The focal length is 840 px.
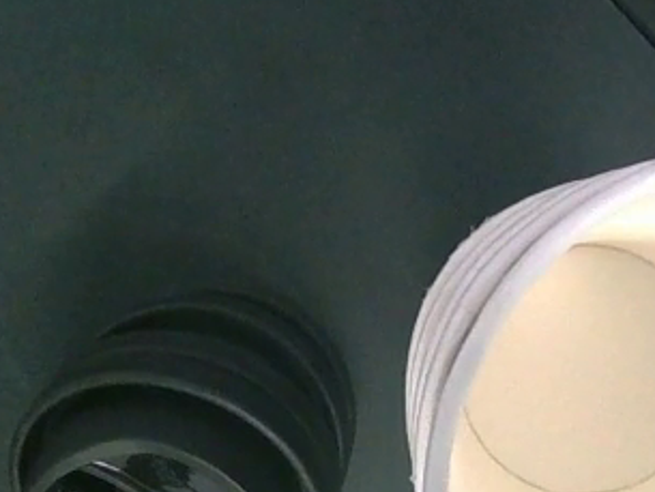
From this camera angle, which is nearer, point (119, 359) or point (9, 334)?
point (119, 359)

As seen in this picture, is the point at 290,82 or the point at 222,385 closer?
the point at 222,385

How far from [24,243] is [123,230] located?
0.105 feet

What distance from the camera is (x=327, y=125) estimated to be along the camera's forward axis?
0.894ft

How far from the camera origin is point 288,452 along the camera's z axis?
0.712ft

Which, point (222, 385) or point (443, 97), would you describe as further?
point (443, 97)

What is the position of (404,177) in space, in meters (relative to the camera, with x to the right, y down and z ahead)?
(0.025, -0.022, 0.271)

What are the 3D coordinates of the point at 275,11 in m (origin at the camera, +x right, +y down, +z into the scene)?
(-0.016, -0.075, 0.274)

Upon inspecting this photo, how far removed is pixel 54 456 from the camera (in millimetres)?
214

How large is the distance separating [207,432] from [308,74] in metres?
0.122

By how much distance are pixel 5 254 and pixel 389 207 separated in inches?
4.90

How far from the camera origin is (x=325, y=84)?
27.3cm

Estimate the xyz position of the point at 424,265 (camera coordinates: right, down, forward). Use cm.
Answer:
(3.2, 0.6, 27.1)

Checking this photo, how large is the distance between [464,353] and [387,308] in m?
0.177

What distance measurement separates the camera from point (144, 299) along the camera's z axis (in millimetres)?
277

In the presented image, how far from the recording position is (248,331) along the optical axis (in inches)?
9.92

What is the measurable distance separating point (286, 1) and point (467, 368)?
8.00 inches

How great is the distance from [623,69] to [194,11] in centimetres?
14.0

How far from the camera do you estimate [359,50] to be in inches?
10.70

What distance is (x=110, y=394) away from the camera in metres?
0.218

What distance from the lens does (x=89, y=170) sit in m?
0.278
